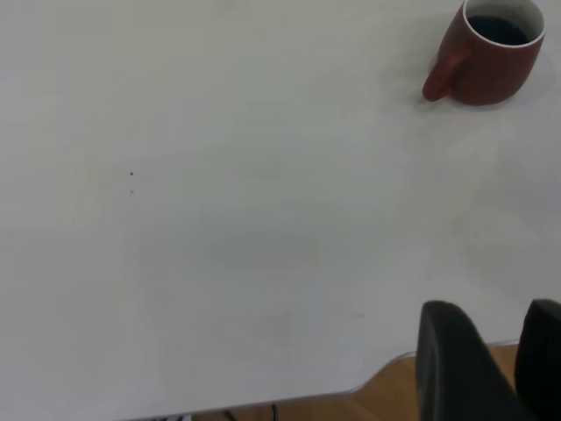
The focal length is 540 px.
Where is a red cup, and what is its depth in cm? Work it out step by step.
Pixel: (478, 70)
Endpoints: (444, 35), (530, 71)
Size in pixels = √((530 - 444)² + (71 - 35)²) = 93 px
Actual size ≈ 8.9 cm
Distance from the camera = focal length · actual size / size in pixels = 540 · 8.9 / 93 = 51.7 cm
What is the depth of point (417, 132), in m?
0.55
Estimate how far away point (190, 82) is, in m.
0.58
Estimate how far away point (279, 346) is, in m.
0.46
